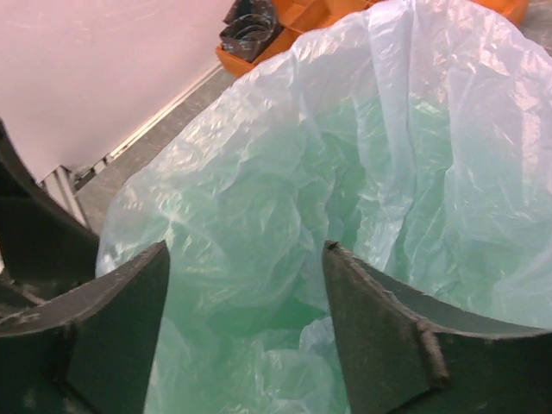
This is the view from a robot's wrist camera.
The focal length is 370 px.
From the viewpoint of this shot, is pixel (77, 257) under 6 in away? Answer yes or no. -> No.
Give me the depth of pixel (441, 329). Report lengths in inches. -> 2.6 in.
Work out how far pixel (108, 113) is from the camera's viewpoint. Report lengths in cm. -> 66.2 cm.
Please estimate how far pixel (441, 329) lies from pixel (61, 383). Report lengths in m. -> 0.066 m.
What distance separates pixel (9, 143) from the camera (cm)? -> 19.4 cm.
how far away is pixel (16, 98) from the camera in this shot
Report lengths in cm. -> 55.5 cm.
